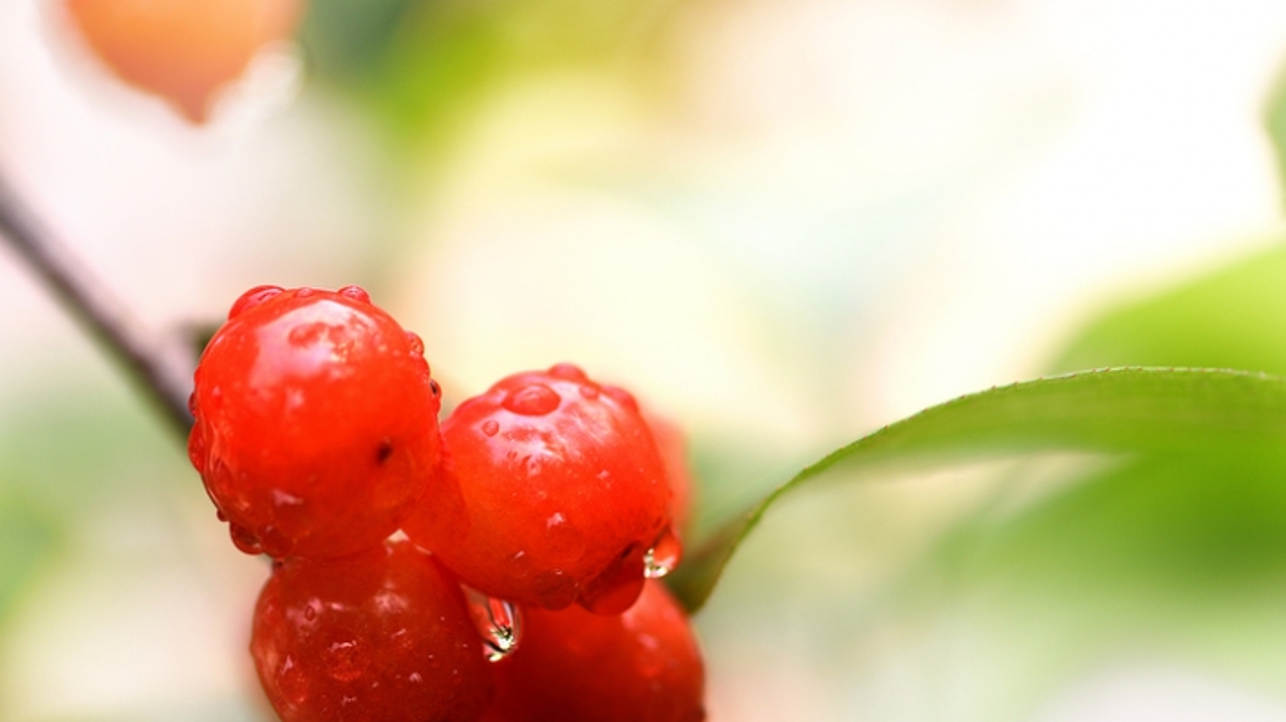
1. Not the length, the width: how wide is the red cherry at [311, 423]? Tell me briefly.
Maybe 10 millimetres.
